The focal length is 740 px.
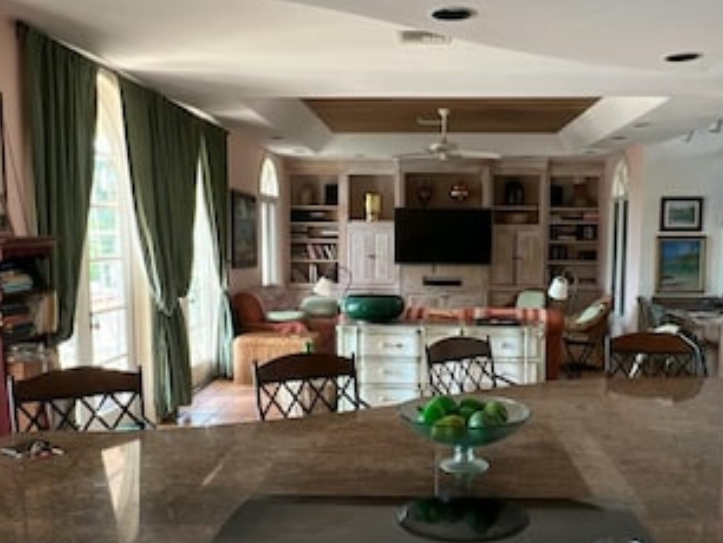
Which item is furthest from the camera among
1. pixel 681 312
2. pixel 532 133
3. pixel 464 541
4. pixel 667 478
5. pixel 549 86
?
pixel 532 133

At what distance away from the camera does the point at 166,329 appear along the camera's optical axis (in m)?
5.92

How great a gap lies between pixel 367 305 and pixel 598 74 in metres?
2.16

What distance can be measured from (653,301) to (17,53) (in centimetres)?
684

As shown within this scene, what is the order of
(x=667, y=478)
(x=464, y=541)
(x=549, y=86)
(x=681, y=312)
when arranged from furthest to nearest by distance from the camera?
(x=681, y=312) > (x=549, y=86) > (x=667, y=478) > (x=464, y=541)

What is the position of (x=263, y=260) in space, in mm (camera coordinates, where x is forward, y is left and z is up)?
(9380, 1175, 104)

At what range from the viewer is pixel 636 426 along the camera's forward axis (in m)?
2.13

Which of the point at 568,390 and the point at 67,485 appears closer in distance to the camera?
the point at 67,485

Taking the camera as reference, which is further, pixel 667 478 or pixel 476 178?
pixel 476 178

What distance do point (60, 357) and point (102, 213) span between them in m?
1.26

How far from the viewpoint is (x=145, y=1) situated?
349 cm

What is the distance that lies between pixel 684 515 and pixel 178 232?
512 centimetres

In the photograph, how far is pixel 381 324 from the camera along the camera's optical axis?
5.22 metres

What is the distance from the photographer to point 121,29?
13.0ft

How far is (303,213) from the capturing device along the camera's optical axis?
34.8 feet

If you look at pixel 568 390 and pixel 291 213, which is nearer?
pixel 568 390

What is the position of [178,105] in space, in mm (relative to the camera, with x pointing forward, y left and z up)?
(6176, 1418, 1295)

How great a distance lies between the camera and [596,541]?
130 centimetres

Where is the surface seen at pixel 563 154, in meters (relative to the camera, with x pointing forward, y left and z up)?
(9.65, -2.67, 1.51)

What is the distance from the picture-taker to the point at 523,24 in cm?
293

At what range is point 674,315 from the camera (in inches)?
292

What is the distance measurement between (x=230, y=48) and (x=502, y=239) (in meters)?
6.29

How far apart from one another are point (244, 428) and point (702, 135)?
22.9 ft
